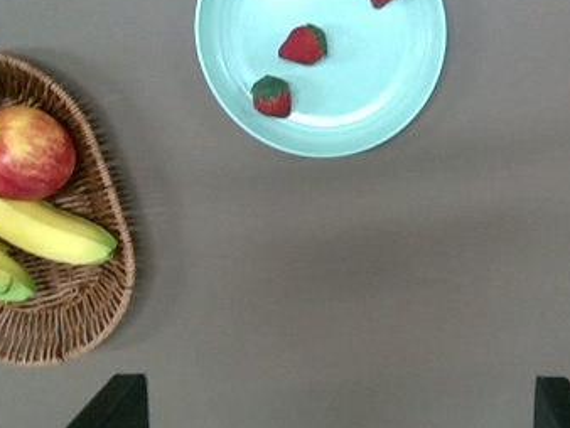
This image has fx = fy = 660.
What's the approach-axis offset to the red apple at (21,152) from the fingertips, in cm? 33.0 cm
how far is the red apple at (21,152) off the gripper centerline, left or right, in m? 0.265 m to the left
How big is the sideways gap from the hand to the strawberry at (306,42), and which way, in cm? 5.2 cm to the left
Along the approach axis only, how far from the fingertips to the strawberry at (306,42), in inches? 14.0 in
